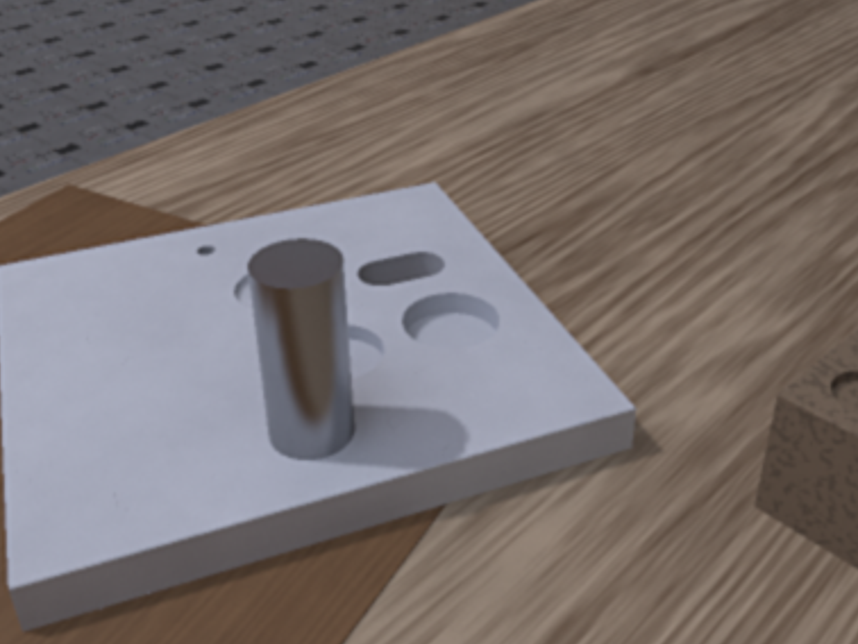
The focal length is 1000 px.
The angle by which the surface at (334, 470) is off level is 0 degrees.
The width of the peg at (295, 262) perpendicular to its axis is 3.0 cm.
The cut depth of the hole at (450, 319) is 1.0 cm.
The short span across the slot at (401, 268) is 2.2 cm.
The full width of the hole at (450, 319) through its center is 4.0 cm.
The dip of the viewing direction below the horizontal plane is 35 degrees.
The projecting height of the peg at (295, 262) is 7.0 cm.
